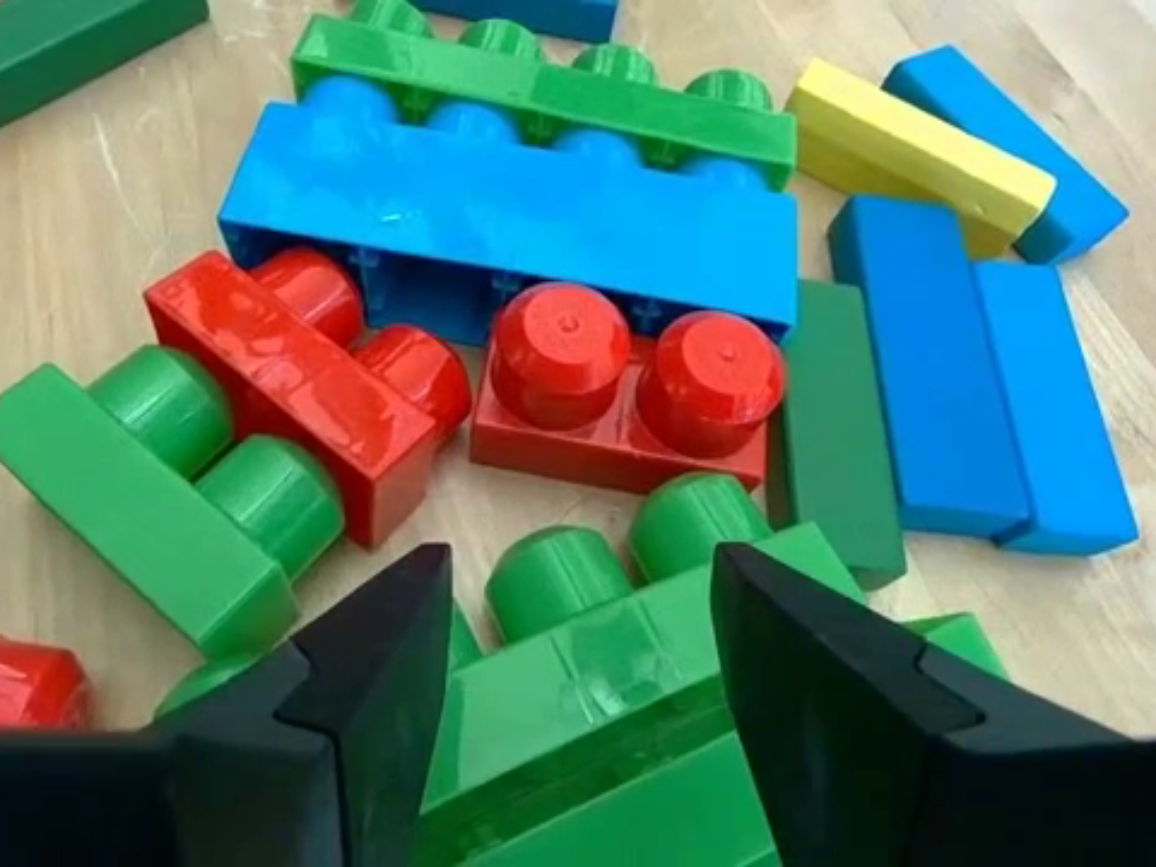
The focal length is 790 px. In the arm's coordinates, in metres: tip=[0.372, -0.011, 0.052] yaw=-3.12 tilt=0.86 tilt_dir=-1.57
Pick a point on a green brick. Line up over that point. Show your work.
Green brick: pixel (661, 663)
Spot straight below the gripper: (567, 630)
Offset right in the image ≈ 0.016 m
Offset up in the image ≈ -0.005 m
Image right, in the arm's axes = (cos(yaw), sin(yaw)) = (cos(-3.12), sin(-3.12)) = (-1.000, -0.022)
Image up, in the arm's axes = (-sin(yaw), cos(yaw)) = (0.022, -1.000)
Move = offset right * image right + offset up * image up = 0.016 * (-1.000, -0.022) + (-0.005) * (0.022, -1.000) = (-0.016, 0.005) m
Goal = tip + move = (0.372, -0.011) + (-0.016, 0.005) = (0.356, -0.006) m
Distance to move = sqrt((-0.016)^2 + 0.005^2) = 0.017 m
Lined up before moving (within 0.02 m)? 0.017 < 0.02, so yes
